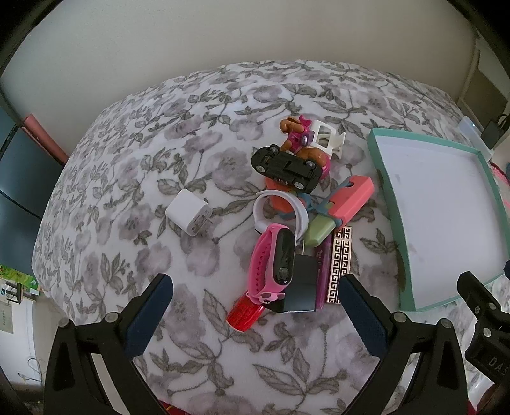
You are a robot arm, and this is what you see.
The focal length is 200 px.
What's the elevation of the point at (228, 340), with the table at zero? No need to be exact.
0.00 metres
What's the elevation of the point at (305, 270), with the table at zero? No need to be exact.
0.03 metres
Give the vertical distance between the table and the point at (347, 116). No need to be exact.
0.00 metres
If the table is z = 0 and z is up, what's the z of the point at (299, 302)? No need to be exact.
0.03 metres
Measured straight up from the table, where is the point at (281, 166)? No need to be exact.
0.04 metres
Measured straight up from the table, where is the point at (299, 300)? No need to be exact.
0.03 metres
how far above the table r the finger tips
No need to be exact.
0.07 metres
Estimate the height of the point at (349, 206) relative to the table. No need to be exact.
0.03 metres
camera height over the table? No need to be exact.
0.20 metres
